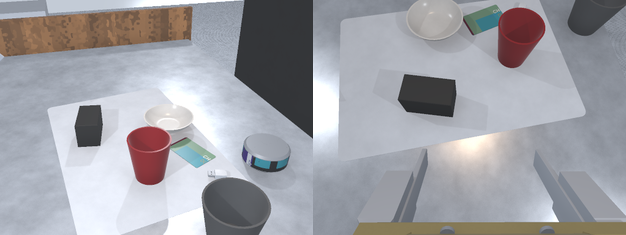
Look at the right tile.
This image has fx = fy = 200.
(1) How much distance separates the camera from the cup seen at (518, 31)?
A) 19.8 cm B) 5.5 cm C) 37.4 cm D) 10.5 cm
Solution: C
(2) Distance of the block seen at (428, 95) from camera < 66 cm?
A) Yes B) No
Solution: A
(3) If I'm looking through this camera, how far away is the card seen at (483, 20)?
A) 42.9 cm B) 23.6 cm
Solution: A
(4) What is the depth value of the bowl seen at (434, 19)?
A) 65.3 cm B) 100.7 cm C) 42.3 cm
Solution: C
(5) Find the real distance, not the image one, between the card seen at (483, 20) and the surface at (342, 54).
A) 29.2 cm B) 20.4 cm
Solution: A
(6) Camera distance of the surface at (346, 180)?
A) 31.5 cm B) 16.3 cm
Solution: A
